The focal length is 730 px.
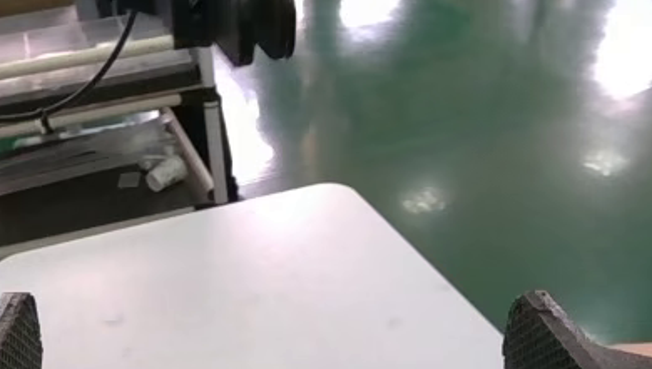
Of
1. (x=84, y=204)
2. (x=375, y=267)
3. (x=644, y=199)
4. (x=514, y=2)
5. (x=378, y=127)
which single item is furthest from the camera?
(x=514, y=2)

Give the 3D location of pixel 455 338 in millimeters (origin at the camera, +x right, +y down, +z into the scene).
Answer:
(153, 186, 888)

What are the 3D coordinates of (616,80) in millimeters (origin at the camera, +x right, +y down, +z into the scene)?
(1330, -465, 3703)

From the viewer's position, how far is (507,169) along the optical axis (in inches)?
118.10

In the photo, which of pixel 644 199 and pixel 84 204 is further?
pixel 644 199

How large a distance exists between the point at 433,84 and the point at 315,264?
281.9cm

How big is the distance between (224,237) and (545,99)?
2.742 meters

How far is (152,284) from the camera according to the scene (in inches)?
38.47

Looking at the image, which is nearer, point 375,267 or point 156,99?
point 375,267

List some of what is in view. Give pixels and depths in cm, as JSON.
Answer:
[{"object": "white table", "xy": [228, 318], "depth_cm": 91.7}]

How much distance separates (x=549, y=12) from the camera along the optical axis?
4.575 meters

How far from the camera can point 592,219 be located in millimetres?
2679

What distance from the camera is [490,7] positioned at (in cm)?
466.7

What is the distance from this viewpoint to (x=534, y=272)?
7.930 feet

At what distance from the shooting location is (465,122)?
3356 millimetres

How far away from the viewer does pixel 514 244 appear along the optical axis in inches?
100.97

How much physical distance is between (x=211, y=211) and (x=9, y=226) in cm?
83.7

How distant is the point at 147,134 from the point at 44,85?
0.705m
